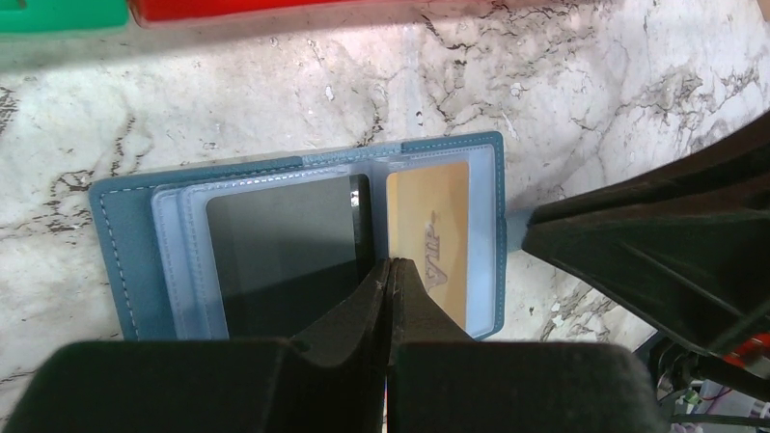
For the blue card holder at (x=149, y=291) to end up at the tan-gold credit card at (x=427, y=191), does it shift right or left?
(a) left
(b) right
(b)
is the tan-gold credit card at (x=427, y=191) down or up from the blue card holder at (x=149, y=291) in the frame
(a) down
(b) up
(b)
